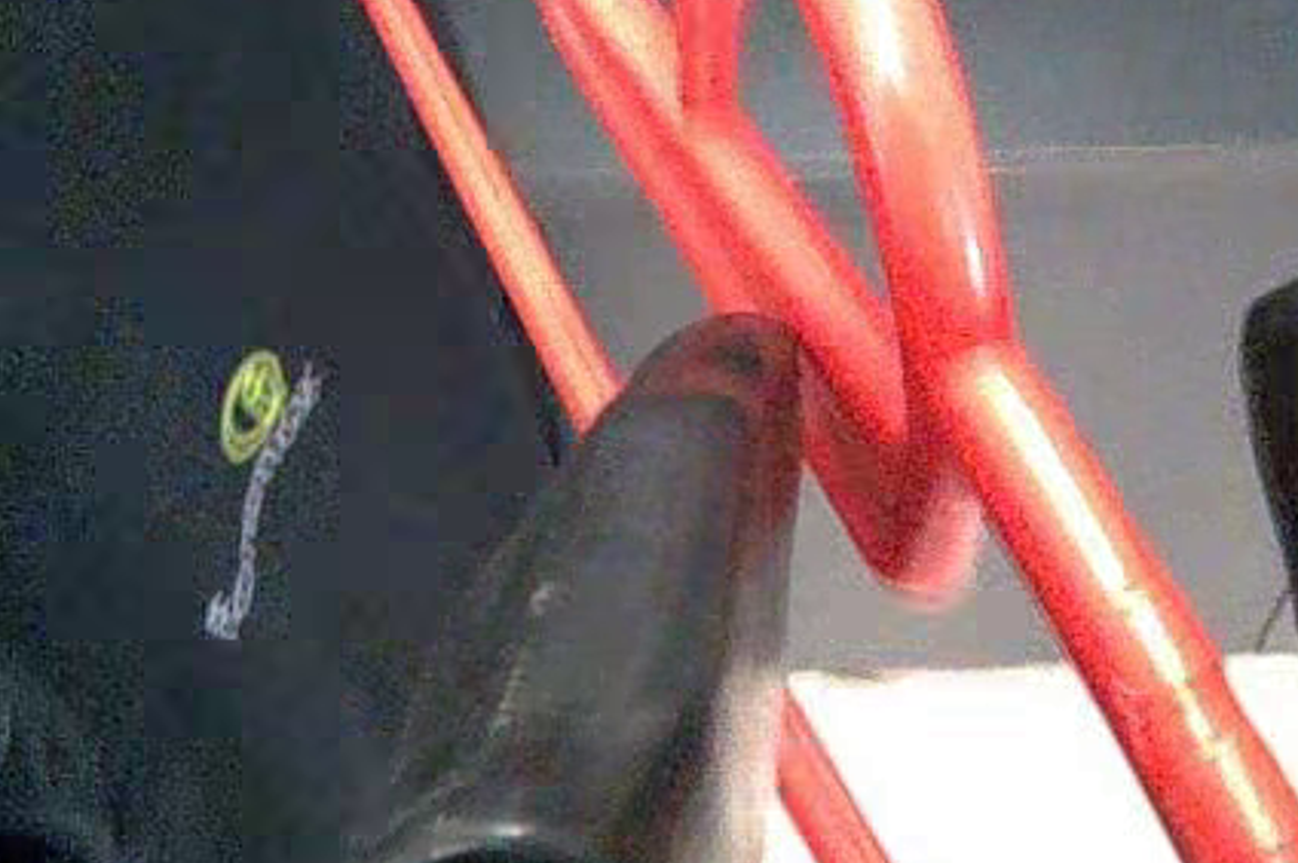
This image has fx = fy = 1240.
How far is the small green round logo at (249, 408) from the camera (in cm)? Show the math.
True size ≈ 2.5 cm
Endpoints: (226, 456), (277, 355)
Apparent size = √((277 - 226)² + (456 - 355)²) = 113 px
Depth = focal length · true size / apparent size = 1240 · 2.5 / 113 = 27.4 cm
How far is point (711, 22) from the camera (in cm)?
11.4
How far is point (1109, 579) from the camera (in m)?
0.076
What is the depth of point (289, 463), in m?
0.288
